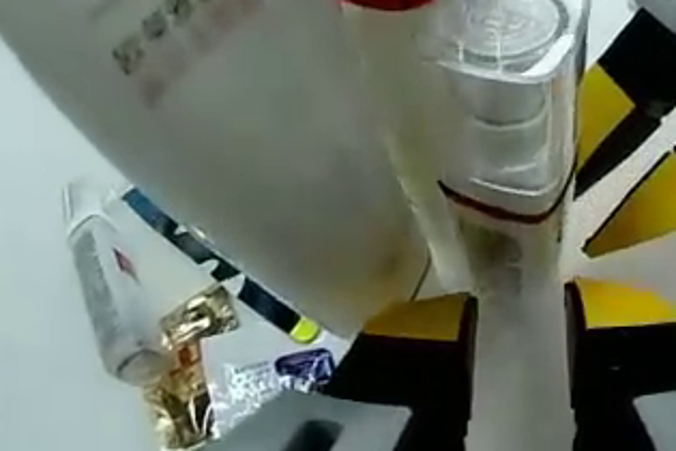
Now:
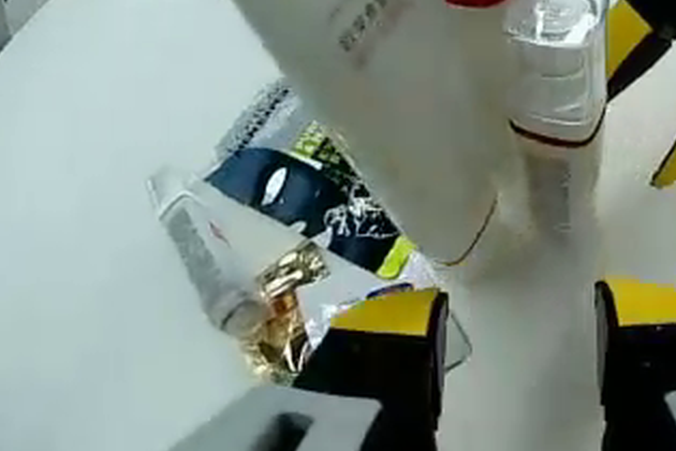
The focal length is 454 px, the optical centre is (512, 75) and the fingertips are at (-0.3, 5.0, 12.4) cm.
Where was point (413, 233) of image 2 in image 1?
[302, 307]
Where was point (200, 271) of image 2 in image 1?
[98, 308]
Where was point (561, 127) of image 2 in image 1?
[507, 196]
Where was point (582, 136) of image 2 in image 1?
[536, 210]
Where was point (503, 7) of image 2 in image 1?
[428, 13]
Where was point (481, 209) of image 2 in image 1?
[405, 277]
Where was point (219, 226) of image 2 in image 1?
[127, 255]
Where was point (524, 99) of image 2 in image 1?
[458, 154]
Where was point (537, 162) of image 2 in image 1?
[478, 233]
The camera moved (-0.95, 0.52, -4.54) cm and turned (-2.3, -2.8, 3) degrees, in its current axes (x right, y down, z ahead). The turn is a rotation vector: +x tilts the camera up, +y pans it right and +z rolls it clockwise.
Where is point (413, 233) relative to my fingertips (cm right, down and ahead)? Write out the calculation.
In image 1: (302, 307)
Lens distortion: too large to triangulate
Depth by eye ≈ 14.5 cm
Right of the camera ≈ -3.4 cm
Down from the camera ≈ 5.3 cm
Offset = (right, down, depth) - fingertips = (-3.4, 5.3, 14.5) - (-0.3, 5.0, 12.4) = (-3.1, 0.3, 2.1) cm
If I closed now, would that point be between the fingertips? no
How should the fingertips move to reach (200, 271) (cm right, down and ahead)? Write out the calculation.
In image 1: (98, 308)
Lens distortion: too large to triangulate
Depth by eye ≈ 16.0 cm
Right of the camera ≈ -14.6 cm
Down from the camera ≈ 9.1 cm
Offset = (right, down, depth) - fingertips = (-14.6, 9.1, 16.0) - (-0.3, 5.0, 12.4) = (-14.3, 4.1, 3.6) cm
If I closed now, would that point be between the fingertips? no
